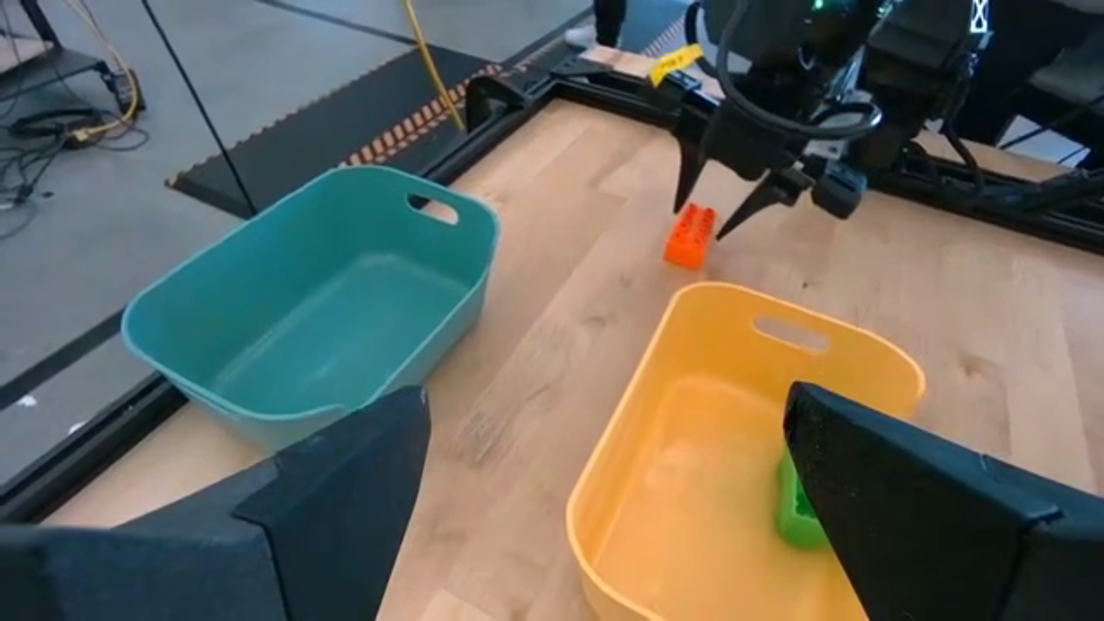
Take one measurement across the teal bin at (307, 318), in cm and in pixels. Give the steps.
Physical span ≈ 20.8 cm
Opposite edges: (188, 396), (482, 205)
Span in pixels = √((482 − 188)² + (396 − 205)²) = 351 px
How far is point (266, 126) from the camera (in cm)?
219.6
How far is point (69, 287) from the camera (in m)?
1.54
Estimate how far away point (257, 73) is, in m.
2.51
